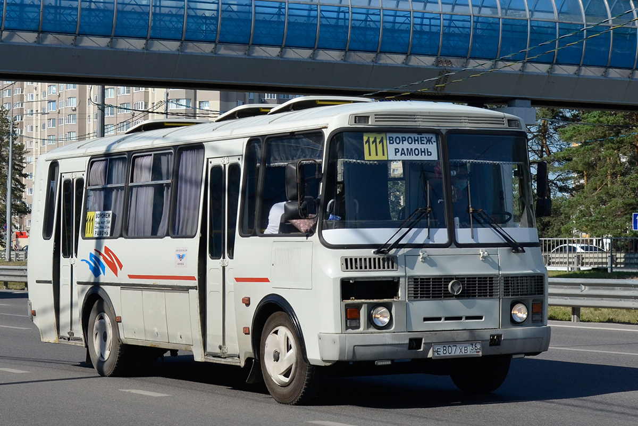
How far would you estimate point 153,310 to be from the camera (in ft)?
37.6

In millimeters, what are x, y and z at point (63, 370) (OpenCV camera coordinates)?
(-3060, 1882, 12695)

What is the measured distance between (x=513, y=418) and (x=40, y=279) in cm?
747

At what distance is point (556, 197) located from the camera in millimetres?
69312

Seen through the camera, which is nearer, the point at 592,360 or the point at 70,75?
the point at 592,360

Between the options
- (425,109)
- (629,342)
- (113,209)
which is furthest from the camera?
(629,342)

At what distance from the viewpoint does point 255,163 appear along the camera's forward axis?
10.1 meters

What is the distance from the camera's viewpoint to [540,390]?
10.3m

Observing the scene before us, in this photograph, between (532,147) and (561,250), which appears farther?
(532,147)

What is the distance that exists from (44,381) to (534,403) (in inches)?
209

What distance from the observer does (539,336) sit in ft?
30.8

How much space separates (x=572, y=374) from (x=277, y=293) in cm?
389

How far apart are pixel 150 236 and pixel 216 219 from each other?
135cm

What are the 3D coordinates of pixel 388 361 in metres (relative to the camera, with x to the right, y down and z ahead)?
(0.58, 1.23, 8.84)

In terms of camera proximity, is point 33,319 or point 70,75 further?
point 70,75

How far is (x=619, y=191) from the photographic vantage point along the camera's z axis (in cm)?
5112

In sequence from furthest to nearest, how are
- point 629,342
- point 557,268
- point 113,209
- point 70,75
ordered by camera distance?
point 557,268
point 70,75
point 629,342
point 113,209

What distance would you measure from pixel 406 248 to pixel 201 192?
8.89 ft

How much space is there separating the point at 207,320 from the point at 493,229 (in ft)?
10.1

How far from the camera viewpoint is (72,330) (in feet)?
43.2

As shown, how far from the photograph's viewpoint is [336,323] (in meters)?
8.72

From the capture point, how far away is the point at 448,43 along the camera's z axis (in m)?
33.8

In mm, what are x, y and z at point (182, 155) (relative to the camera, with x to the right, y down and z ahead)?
(-1464, -611, 11336)
